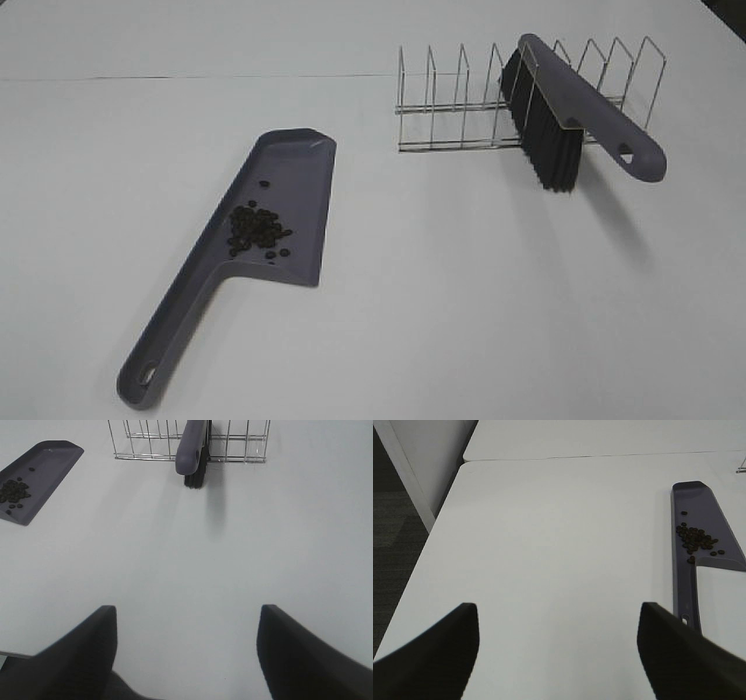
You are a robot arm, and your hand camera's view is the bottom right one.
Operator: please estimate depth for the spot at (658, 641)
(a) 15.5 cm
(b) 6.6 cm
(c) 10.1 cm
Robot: (c)
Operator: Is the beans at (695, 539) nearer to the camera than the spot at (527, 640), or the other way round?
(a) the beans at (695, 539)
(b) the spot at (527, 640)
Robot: (b)
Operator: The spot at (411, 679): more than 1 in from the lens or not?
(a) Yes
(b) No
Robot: (a)
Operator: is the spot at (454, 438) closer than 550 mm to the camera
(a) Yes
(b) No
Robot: (b)
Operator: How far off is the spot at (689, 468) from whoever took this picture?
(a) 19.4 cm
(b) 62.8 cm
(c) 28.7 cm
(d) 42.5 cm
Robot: (b)
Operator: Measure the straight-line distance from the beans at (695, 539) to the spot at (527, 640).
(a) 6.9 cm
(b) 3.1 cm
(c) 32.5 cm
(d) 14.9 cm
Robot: (c)
